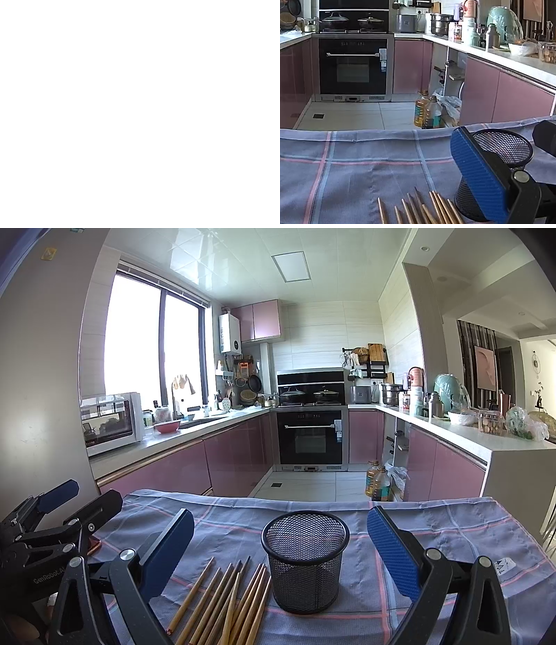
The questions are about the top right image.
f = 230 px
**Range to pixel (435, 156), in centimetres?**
40.8 centimetres

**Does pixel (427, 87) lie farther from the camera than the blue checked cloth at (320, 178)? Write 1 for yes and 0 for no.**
1

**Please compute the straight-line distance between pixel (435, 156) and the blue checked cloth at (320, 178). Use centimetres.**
20.0 centimetres

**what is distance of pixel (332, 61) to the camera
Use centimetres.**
227.7 centimetres

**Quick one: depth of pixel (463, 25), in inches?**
73.7 inches

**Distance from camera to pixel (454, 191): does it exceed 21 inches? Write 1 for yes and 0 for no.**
0

